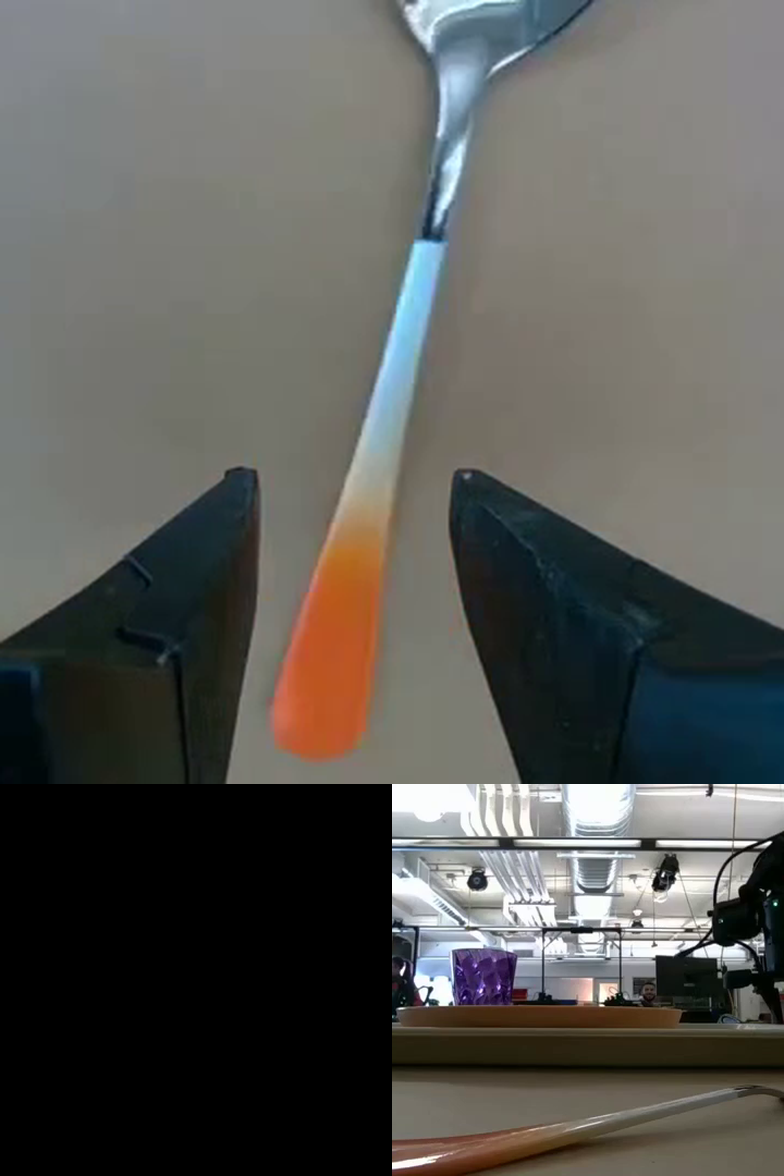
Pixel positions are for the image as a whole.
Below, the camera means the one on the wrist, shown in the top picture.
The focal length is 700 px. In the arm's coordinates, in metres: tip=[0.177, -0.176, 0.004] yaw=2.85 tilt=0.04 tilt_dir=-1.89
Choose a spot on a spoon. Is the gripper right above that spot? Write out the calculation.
Spoon: pixel (401, 415)
Spot straight below the gripper: (363, 450)
Gap right in the picture ≈ 0.007 m
Gap up in the picture ≈ 0.006 m
Picture right, in the arm's axes = (cos(yaw), sin(yaw)) = (cos(2.85), sin(2.85)) = (-0.958, 0.287)
Picture up, in the arm's axes = (-sin(yaw), cos(yaw)) = (-0.287, -0.958)
Move = gap right · picture right + gap up · picture up = 0.007 · (-0.958, 0.287) + 0.006 · (-0.287, -0.958) = (-0.008, -0.004) m
Goal = tip + move = (0.177, -0.176) + (-0.008, -0.004) = (0.169, -0.180) m
Distance to move = √((-0.008)² + (-0.004)²) = 0.009 m
Lined up (within 0.02 m)? 0.009 < 0.02, so yes
